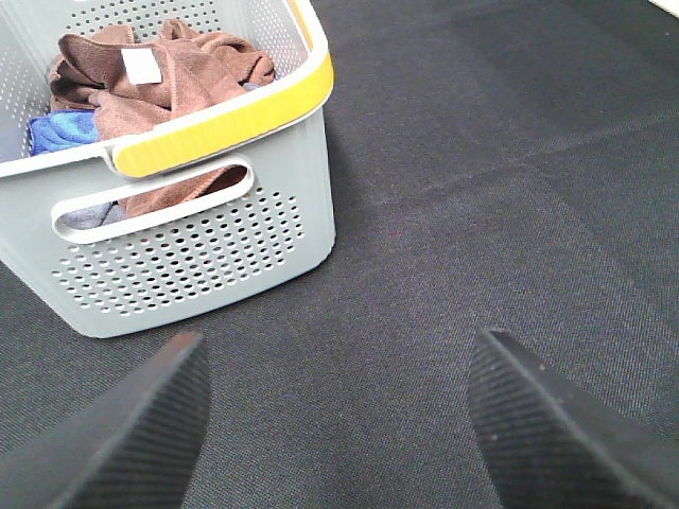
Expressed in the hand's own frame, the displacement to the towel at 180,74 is 13.2 cm left, 3.7 cm up and 38.2 cm forward.
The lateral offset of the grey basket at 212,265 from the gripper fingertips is 8.8 cm left.
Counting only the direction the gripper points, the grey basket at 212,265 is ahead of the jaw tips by 24.9 cm.
